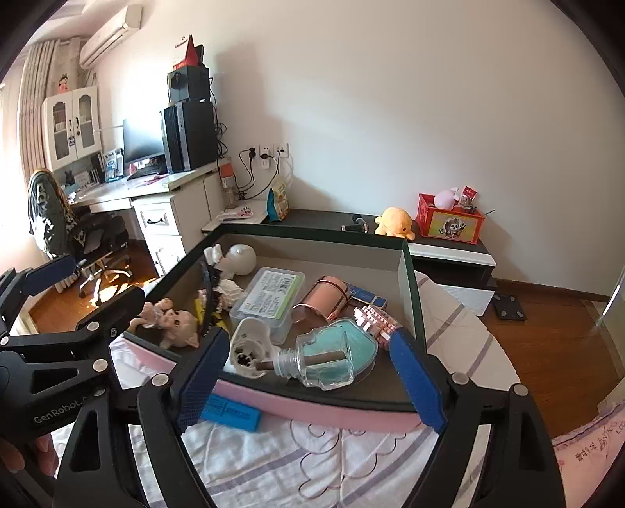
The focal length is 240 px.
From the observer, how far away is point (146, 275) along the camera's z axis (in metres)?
1.536

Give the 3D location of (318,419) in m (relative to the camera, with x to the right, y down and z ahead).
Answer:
(0.008, 0.116, 0.159)

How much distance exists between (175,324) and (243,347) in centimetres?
8.3

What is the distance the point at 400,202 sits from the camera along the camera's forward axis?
1.222 m

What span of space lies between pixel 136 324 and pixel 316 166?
3.980 ft

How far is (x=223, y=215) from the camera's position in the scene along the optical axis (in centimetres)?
123.0

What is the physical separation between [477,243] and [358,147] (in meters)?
0.798

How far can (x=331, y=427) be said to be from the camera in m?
0.165

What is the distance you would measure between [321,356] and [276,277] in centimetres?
12.1

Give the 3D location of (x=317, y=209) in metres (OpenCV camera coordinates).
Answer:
(0.054, -0.334, 1.358)

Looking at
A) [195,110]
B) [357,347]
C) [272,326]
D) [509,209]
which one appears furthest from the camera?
[509,209]

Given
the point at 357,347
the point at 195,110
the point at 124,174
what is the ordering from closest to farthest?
the point at 357,347, the point at 195,110, the point at 124,174

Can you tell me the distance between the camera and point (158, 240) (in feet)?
3.421

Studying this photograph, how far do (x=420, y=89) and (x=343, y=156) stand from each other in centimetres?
57.2

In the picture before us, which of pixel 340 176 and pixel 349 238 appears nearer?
pixel 349 238

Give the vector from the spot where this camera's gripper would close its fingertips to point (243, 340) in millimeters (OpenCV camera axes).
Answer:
(-53, 23, 57)

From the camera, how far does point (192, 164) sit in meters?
1.024

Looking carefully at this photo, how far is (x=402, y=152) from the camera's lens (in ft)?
3.524

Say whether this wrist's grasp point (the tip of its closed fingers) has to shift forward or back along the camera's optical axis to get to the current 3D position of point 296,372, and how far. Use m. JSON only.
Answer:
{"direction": "forward", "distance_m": 0.034}

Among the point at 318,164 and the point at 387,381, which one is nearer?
the point at 387,381

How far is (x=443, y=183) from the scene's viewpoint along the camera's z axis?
43.09 inches

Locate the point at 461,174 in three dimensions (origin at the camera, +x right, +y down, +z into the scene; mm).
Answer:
(833, -504, 1038)

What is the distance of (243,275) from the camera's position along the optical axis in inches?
12.80

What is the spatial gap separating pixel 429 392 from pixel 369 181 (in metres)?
1.275

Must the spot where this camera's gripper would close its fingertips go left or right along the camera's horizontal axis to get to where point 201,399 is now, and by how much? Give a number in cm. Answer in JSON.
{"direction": "left", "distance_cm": 4.0}

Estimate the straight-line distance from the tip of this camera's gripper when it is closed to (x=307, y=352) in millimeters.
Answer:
72

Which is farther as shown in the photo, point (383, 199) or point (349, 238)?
point (383, 199)
